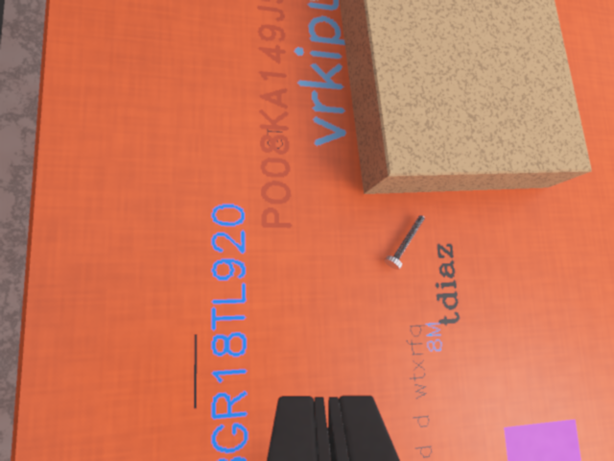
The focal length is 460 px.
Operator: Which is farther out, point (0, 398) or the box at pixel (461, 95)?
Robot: point (0, 398)
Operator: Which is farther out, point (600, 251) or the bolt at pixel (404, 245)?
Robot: point (600, 251)
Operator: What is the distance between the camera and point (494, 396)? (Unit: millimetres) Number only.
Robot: 190
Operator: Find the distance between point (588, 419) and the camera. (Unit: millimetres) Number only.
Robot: 199
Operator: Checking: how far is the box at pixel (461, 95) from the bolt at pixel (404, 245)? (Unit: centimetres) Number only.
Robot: 6.5
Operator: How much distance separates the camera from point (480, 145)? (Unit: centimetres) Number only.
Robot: 18.1
